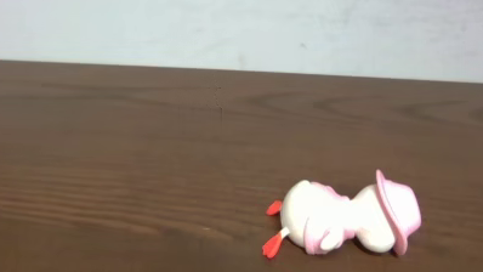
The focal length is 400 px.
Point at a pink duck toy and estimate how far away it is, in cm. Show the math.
Location: (325, 219)
Endpoints: (281, 215), (419, 211)
Apparent size = sqrt((419 - 281)**2 + (215 - 211)**2) = 138 px
True size ~ 10.4 cm
Depth = focal length * true size / apparent size = 400 * 10.4 / 138 = 30.1 cm
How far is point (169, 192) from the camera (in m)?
0.374
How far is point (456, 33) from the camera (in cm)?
52.6
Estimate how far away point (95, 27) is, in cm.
58.0
